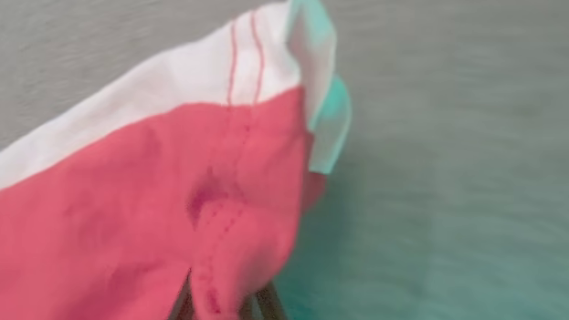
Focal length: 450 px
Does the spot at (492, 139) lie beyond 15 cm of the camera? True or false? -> False.
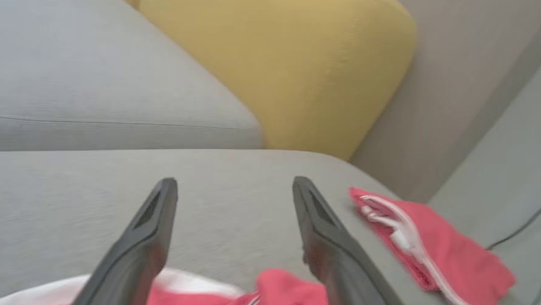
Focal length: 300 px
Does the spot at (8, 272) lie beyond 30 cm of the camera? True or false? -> False.
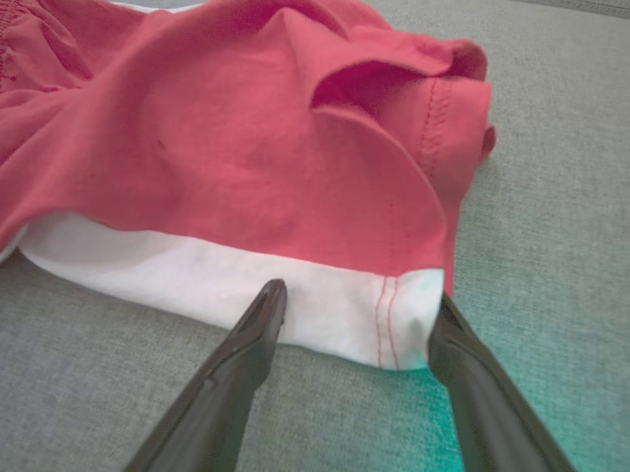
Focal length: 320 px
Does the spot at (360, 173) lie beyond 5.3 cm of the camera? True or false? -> True.
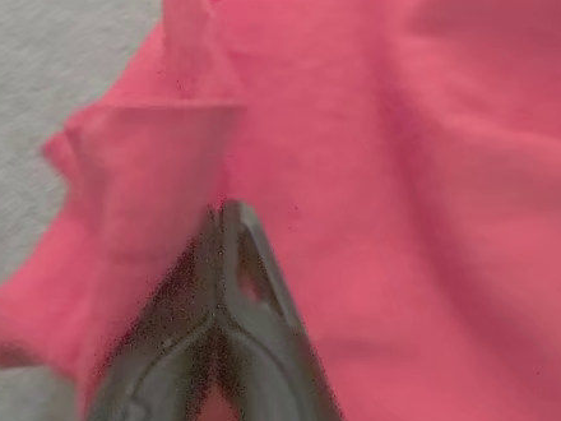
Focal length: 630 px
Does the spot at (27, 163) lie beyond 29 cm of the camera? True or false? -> False.
